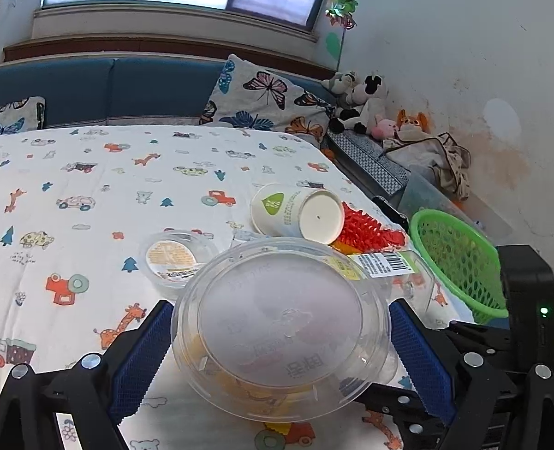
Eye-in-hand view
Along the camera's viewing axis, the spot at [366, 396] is 15.4 cm out.
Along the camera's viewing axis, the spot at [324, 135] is 142.3 cm out.
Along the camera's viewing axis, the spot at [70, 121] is 94.4 cm out.
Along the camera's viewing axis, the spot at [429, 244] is 56.5 cm out.
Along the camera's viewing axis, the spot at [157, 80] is 104.1 cm out.
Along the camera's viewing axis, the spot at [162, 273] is 21.2 cm out.
